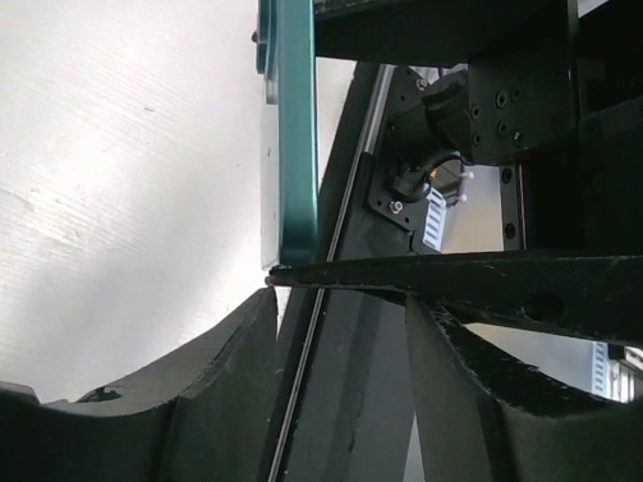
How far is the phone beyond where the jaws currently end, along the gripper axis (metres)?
Roughly 0.017 m.
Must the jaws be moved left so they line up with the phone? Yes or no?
Yes.
